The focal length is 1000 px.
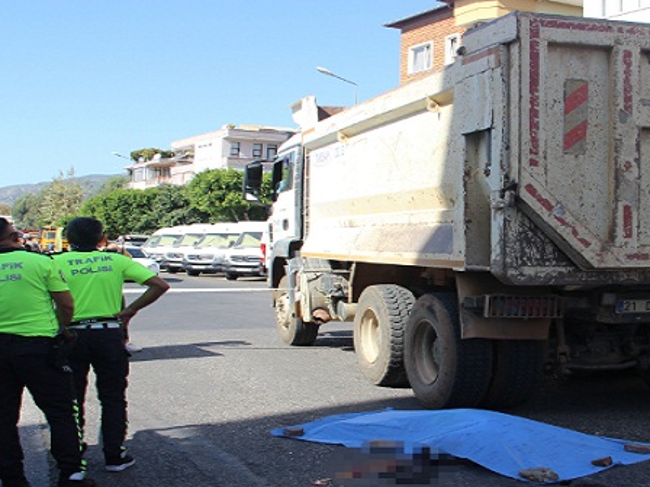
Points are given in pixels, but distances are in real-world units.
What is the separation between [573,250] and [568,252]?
0.17ft

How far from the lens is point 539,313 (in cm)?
730

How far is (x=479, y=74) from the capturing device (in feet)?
23.4

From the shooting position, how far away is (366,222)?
33.1 feet

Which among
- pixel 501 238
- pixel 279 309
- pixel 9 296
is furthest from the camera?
pixel 279 309

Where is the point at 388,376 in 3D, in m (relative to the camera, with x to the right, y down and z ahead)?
(0.59, 1.23, 9.22)

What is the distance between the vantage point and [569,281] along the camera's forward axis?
23.0ft

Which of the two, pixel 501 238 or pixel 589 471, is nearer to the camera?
pixel 589 471

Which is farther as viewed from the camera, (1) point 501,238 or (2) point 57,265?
(1) point 501,238

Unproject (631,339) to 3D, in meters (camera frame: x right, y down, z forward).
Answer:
(2.52, 0.79, 8.01)

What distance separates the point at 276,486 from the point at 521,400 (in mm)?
2835

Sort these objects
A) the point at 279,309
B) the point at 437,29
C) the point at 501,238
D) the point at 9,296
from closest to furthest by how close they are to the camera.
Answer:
the point at 9,296
the point at 501,238
the point at 279,309
the point at 437,29

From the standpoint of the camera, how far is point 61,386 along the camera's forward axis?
18.2 ft

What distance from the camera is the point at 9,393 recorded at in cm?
548

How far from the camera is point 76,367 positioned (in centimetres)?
614

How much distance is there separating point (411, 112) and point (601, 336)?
252 cm

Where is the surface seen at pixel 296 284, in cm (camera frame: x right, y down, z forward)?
(-35, 53, 1271)

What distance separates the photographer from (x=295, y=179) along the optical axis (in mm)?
12838

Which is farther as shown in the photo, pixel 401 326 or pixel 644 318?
pixel 401 326

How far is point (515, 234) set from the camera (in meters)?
6.85

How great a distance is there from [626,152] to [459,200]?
1261 mm

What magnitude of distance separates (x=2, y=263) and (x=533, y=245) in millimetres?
3478

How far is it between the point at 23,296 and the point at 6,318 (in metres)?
0.14
